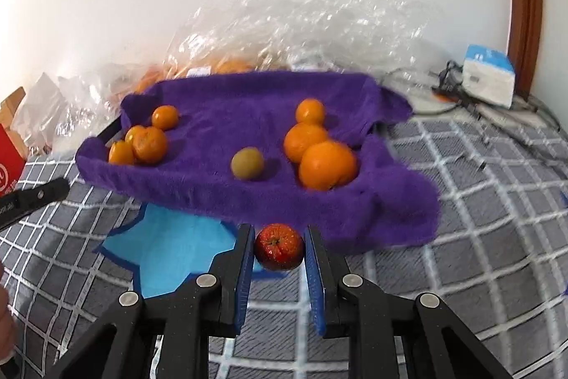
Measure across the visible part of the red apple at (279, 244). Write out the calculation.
Actual size: about 2.1 cm
Edge pixels: (279, 223), (279, 270)
Size in pixels = 270 - 223 = 47 px
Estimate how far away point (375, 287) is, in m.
0.071
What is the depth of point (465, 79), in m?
0.294
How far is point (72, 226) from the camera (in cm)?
20.7
